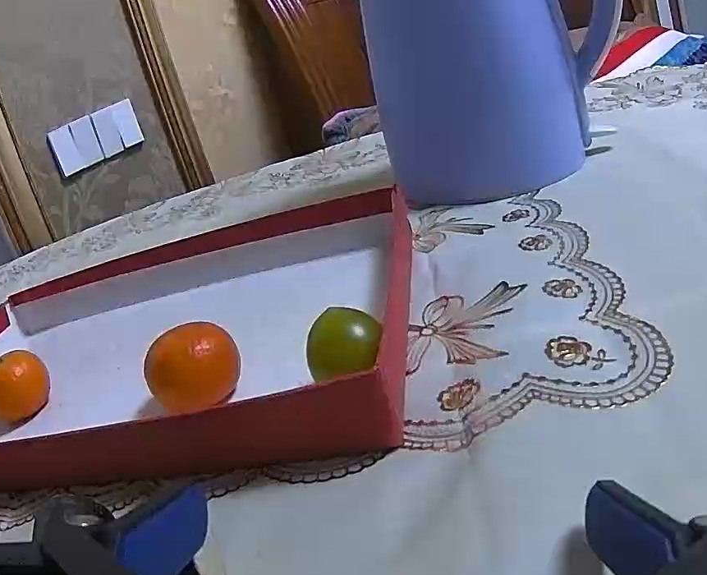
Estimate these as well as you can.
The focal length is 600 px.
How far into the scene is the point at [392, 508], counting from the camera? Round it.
7 inches.
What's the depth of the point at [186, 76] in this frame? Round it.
46 inches.
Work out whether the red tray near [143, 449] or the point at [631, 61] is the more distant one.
The point at [631, 61].
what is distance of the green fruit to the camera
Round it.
9 inches.
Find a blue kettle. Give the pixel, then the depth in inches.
[471, 39], 15 inches
